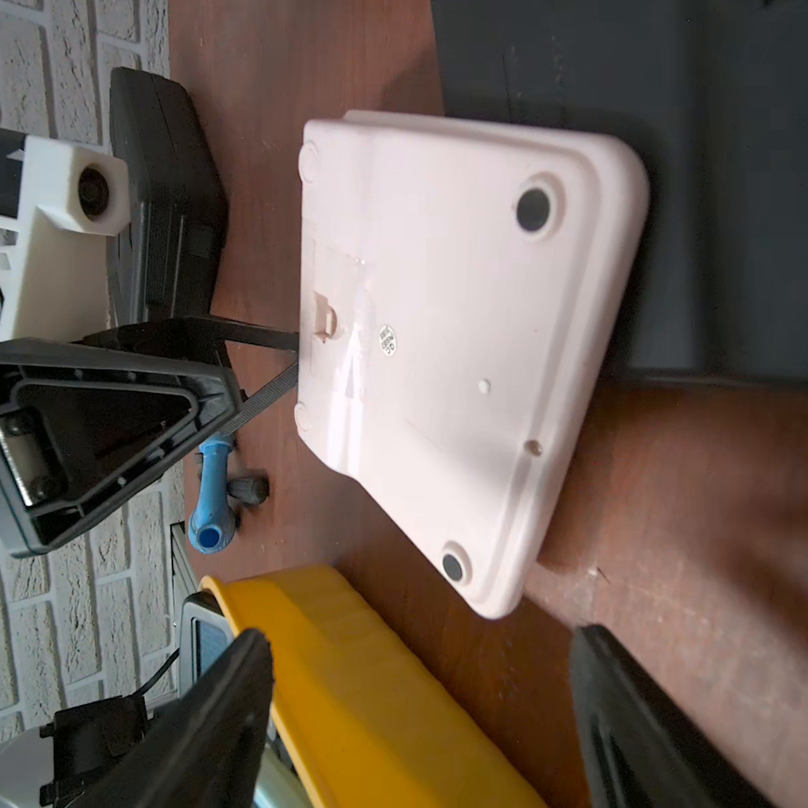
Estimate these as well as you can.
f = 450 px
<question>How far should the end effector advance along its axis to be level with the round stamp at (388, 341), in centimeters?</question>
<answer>6.9 centimetres</answer>
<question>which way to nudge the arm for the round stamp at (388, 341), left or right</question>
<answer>Left</answer>
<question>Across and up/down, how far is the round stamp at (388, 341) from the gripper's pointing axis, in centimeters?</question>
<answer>Left by 1.2 centimetres / up by 4.0 centimetres</answer>
